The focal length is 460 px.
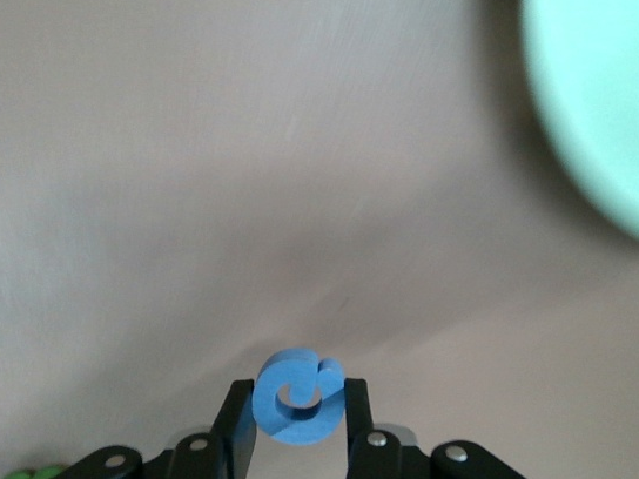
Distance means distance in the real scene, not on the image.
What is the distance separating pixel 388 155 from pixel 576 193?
0.079 m

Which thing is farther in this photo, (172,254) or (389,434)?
(172,254)

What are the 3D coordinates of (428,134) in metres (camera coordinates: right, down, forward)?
(0.042, -0.040, 0.173)

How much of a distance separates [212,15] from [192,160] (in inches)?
2.01

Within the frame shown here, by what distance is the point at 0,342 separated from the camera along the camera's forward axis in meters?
0.181

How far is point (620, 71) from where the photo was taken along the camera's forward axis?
16.7 cm

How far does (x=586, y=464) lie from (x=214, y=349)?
7.27 inches

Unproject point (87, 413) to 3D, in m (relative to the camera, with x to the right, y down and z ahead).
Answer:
(-0.097, 0.073, 0.190)

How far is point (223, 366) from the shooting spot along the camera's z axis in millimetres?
189

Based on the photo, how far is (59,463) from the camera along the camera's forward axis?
0.638ft

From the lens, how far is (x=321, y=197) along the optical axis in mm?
176

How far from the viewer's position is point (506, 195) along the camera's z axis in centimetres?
18.0

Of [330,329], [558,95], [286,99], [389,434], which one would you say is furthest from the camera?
[330,329]

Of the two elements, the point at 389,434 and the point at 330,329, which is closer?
the point at 389,434

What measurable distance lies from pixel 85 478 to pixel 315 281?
10.3 cm

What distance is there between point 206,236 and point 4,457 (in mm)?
129

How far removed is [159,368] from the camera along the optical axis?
18.8 centimetres

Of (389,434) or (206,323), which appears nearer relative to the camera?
(389,434)

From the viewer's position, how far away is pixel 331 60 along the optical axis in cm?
16.5

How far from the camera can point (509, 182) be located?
179 millimetres

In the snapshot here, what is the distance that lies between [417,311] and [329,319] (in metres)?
0.037

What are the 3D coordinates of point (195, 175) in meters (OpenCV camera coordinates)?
(-0.046, -0.024, 0.171)

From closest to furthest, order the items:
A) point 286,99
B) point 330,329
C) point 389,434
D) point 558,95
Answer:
1. point 389,434
2. point 558,95
3. point 286,99
4. point 330,329
